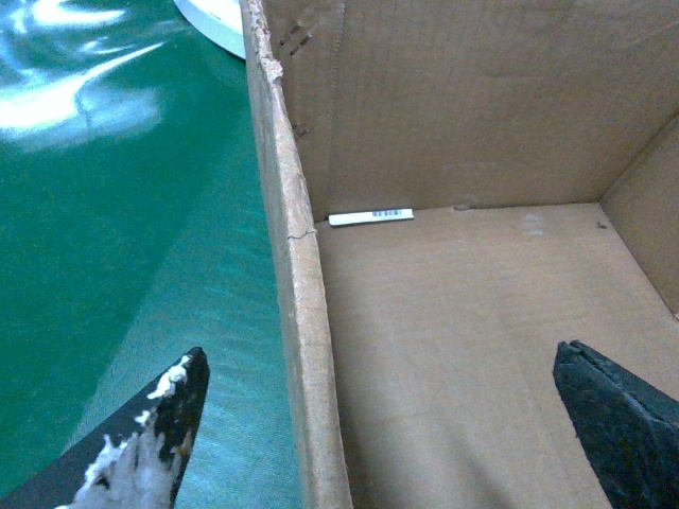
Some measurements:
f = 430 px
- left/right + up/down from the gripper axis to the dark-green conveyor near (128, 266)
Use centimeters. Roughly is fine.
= left: 18; down: 10
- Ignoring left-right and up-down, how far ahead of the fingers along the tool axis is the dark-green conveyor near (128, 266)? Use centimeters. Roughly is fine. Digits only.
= 21
